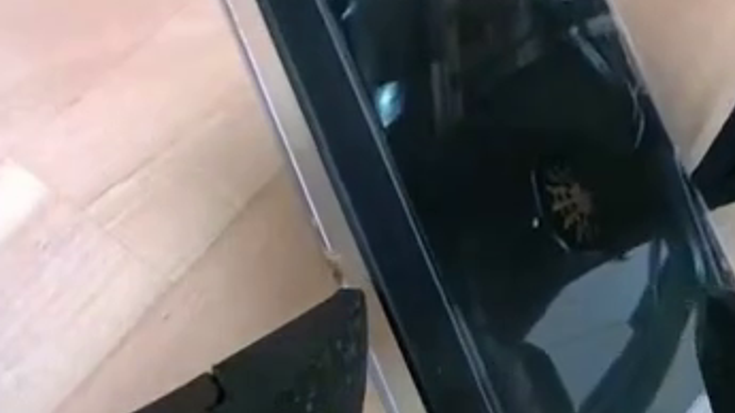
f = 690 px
<question>Say the depth of the spot at (278, 182).</question>
<answer>179mm</answer>
<question>How far does the spot at (1, 141) sit from the spot at (278, 182)?</question>
<answer>61mm</answer>
<question>Is the spot at (107, 103) farther from the camera than the spot at (695, 88)? Yes or no?</question>
<answer>No</answer>
<question>Determine whether the spot at (1, 141) is located at a distance greater than 70mm from the camera. Yes or no?</question>
<answer>Yes</answer>
<question>What is the distance between the spot at (118, 314) and the spot at (695, 88), measured point to point?</question>
<answer>195mm</answer>
<question>Compute the norm of the vector from the spot at (107, 103) to the spot at (1, 169).</question>
<answer>27mm</answer>
<question>what depth is the spot at (118, 314) at</question>
<answer>160mm</answer>
